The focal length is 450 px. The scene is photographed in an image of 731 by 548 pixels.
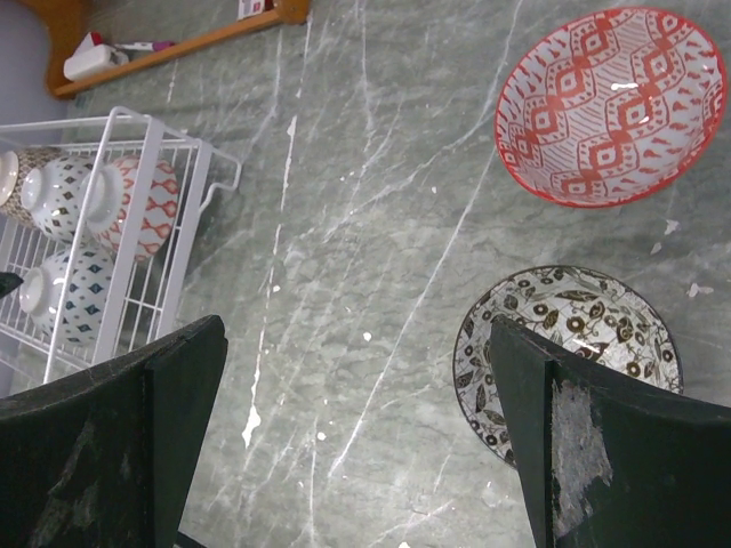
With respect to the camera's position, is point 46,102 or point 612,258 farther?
point 46,102

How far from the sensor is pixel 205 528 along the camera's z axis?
43.2 centimetres

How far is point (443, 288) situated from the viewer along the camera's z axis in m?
0.345

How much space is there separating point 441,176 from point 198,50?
1.289 ft

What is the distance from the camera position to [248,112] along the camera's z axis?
492mm

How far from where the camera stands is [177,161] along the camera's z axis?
1.773 ft

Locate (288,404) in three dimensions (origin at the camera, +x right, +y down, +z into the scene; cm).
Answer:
(-7.7, 12.0, 40.3)

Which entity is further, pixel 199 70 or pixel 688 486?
pixel 199 70

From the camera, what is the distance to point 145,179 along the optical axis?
15.46 inches

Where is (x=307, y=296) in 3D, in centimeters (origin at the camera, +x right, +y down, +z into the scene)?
(-6.0, 2.3, 41.0)

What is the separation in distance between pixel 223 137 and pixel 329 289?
0.239 metres

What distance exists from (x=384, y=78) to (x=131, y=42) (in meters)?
0.461

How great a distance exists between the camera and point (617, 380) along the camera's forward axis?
0.090 m

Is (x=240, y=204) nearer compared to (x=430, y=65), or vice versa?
(x=430, y=65)

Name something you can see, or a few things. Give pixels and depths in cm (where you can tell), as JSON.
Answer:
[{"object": "black-and-white bowl", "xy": [565, 344]}, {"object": "pink-red bowl", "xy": [611, 103], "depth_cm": 29.1}]

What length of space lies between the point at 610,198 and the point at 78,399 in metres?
0.270

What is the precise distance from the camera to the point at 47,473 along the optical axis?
66 mm

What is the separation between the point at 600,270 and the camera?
29.1 centimetres
